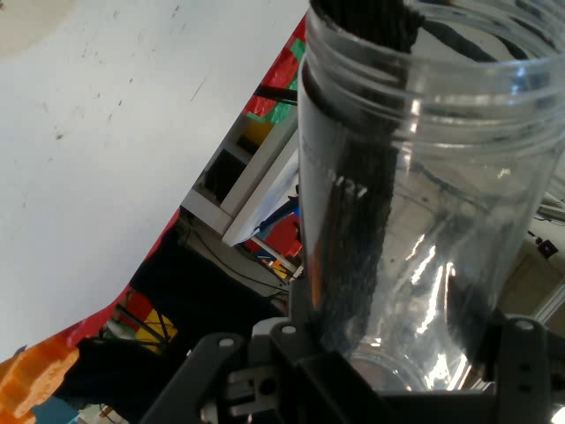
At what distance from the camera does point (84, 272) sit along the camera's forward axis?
1.700 ft

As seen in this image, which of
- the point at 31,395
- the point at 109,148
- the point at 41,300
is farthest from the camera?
the point at 31,395

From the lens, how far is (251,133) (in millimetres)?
2221

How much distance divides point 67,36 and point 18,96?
1.55 inches

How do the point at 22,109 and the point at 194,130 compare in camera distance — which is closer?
the point at 22,109

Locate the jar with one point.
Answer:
(414, 203)

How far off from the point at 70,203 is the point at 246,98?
0.947 feet

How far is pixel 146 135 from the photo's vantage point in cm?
44.2

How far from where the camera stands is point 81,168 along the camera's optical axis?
1.249 ft

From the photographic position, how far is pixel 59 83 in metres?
0.30

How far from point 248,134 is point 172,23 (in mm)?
1868

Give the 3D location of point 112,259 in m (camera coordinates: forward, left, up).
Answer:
(0.569, 0.181, -0.050)

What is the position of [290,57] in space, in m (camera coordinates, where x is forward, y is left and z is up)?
(0.870, -0.012, 0.251)

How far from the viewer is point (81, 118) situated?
0.34 metres

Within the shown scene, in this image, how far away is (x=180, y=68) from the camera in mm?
421

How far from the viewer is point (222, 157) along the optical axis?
2.22m

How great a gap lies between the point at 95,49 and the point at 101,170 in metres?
0.13

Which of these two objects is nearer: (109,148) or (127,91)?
(127,91)
